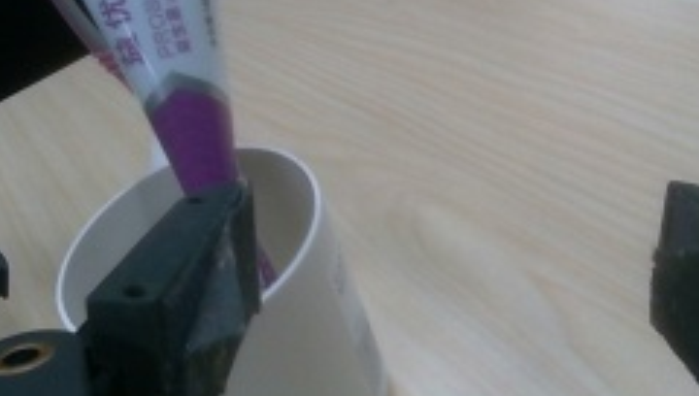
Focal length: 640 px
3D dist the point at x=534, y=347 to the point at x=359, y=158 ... 15.0 cm
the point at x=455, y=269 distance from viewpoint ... 27.1 cm
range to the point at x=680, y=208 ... 9.0 cm
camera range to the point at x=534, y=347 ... 23.3 cm
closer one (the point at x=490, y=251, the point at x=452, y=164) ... The point at x=490, y=251
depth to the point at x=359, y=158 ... 34.6 cm
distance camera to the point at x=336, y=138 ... 36.5 cm
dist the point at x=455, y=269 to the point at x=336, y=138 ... 12.6 cm
